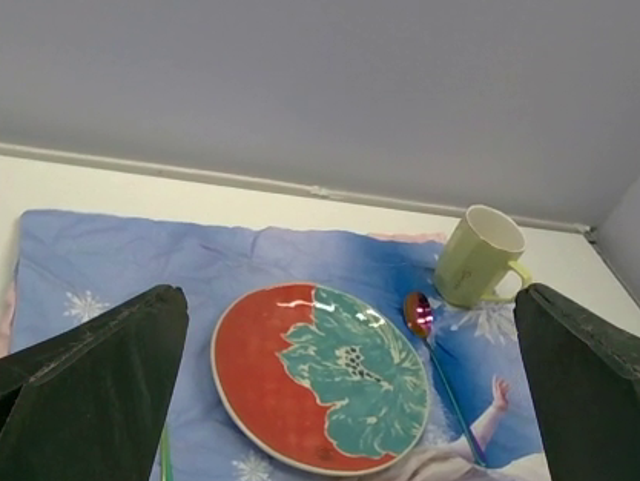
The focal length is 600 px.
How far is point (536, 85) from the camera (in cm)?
83.3
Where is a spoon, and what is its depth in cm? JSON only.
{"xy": [419, 315], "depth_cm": 68.3}
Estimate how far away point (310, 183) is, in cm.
83.4
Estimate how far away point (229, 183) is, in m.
0.764
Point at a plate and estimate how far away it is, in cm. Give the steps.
Position in the image: (321, 377)
Endpoints: (215, 332), (424, 427)
Size in pixels = √((424 − 215)² + (427 − 332)²) = 230 px
True size ≈ 21.5 cm
Distance from the camera = focal length × true size ÷ size in pixels = 600 × 21.5 ÷ 230 = 56.1 cm
